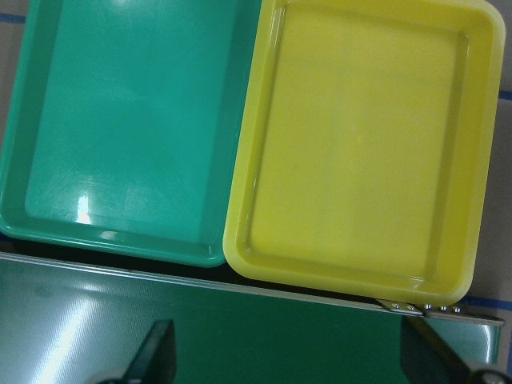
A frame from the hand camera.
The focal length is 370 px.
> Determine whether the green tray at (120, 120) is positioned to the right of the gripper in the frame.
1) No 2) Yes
1)
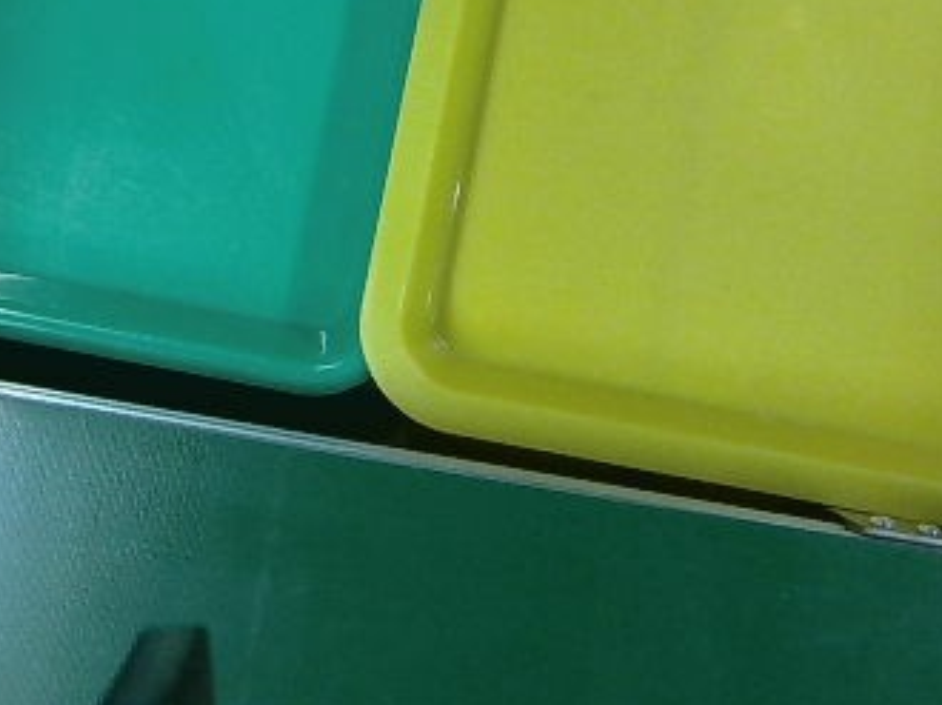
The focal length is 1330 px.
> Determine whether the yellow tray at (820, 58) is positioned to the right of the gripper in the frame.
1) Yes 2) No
1)
